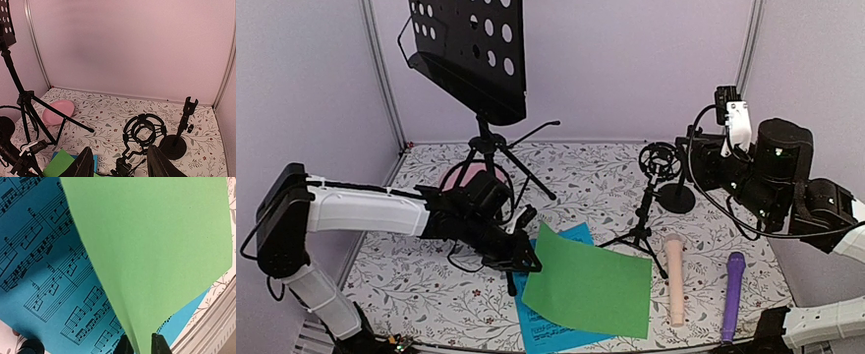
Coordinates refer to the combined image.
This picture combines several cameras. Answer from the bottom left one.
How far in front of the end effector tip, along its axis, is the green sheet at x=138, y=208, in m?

0.110

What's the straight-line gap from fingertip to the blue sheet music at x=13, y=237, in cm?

10.6

